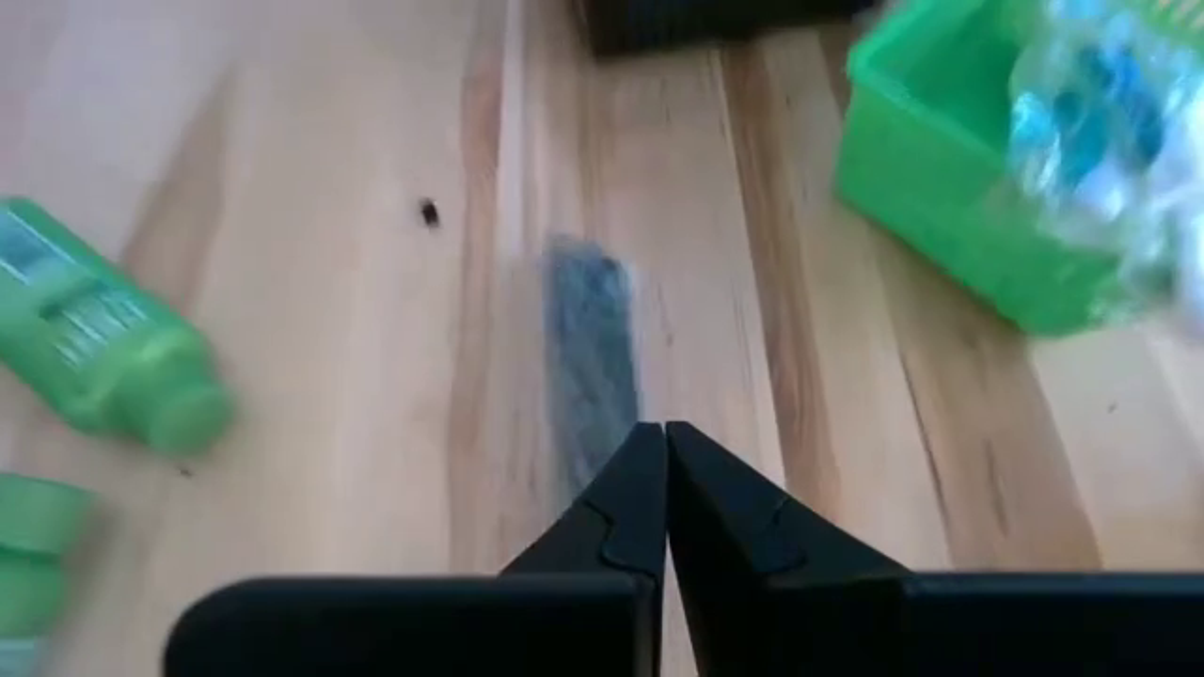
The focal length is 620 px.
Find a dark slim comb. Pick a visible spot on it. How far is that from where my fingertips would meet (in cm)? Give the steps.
Where the fingertips would meet: at (674, 445), depth ≈ 10.9 cm
Dark slim comb: at (593, 348), depth ≈ 19.2 cm
Ahead = object depth - fingertip depth = 19.2 - 10.9 = 8.3 cm
Right of the fingertips ≈ -1.7 cm
Down from the fingertips ≈ -1.6 cm
Straight-line distance = sqrt(ahead^2 + right^2 + down^2) = sqrt(8.3^2 + (-1.7)^2 + (-1.6)^2) = 8.6 cm
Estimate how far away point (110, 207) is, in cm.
20.8
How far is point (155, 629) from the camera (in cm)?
15.4
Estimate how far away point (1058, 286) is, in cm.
17.5
